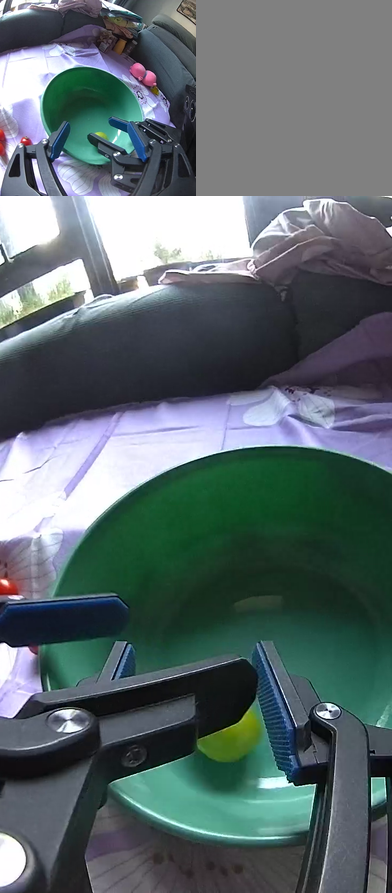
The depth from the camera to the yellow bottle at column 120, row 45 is 0.57 m.
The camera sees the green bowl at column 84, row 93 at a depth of 0.25 m.
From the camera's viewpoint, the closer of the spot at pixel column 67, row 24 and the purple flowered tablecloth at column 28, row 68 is the purple flowered tablecloth at column 28, row 68.
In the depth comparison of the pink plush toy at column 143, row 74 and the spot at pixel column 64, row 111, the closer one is the spot at pixel column 64, row 111.
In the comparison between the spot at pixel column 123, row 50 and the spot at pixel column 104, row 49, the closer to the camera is the spot at pixel column 104, row 49.
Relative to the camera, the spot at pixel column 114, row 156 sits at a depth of 0.08 m.
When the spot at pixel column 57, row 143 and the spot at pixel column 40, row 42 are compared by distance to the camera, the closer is the spot at pixel column 57, row 143.
